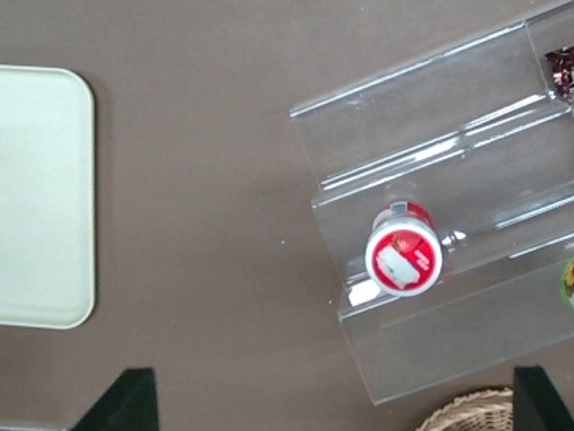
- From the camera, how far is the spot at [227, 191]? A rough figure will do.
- I'd say 0.61 metres.
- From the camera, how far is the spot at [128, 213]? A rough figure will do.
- I'd say 0.64 metres.
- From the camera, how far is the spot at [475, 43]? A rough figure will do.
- I'd say 0.53 metres.
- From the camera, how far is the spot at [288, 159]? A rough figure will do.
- I'd say 0.59 metres.
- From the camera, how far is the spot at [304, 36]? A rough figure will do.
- I'd say 0.56 metres.
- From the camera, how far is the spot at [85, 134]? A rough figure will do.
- I'd say 0.63 metres.
